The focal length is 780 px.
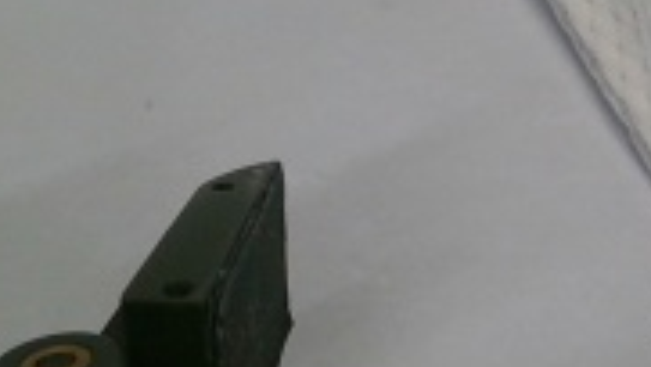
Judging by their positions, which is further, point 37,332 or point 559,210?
point 559,210

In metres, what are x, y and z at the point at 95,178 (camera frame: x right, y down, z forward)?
(-0.043, -0.001, 0.151)

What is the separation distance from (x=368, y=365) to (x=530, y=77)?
77 millimetres

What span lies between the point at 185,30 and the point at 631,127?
3.97 inches

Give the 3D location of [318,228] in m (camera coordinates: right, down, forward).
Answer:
(-0.001, 0.009, 0.154)

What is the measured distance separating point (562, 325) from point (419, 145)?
0.05 m

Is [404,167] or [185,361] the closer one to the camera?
[185,361]

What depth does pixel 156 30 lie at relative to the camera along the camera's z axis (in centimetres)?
16.5

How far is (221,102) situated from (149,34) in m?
0.02

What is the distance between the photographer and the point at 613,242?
0.16 meters

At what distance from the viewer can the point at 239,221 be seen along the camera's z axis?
9.0cm

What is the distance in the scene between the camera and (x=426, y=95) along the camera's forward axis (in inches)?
6.67

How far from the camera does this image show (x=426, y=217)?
0.518 feet

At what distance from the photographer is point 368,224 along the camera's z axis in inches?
6.12

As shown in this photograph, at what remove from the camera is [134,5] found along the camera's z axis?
167 millimetres

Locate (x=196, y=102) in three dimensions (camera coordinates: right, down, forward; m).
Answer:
(-0.025, -0.016, 0.160)

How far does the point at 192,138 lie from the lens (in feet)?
0.52

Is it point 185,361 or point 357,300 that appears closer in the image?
point 185,361

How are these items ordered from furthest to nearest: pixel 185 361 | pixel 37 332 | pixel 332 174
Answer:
1. pixel 332 174
2. pixel 37 332
3. pixel 185 361

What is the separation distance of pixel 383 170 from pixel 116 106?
0.177 feet

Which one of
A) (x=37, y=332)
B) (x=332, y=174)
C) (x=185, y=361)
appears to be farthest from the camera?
(x=332, y=174)

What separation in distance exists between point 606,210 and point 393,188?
0.05 meters

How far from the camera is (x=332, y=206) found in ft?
0.51
